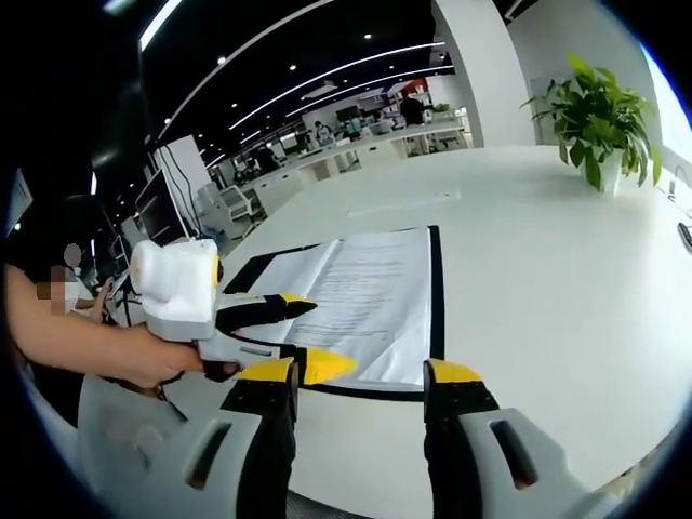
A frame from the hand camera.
Quick one: how much further out is the point at 203,202 than the point at 247,343? Round it.
Answer: Approx. 302 centimeters
Find the distance between the point at 346,412 and the camera. Round it.
Answer: Approx. 19 centimeters
What's the camera depth reading for the point at 505,130? Round it.
Answer: Approx. 188 centimeters
What's the depth to the point at 441,298? Round it.
Answer: Approx. 27 centimeters
Which one is deeper in the image, the point at 414,200 or the point at 542,290?
Answer: The point at 414,200
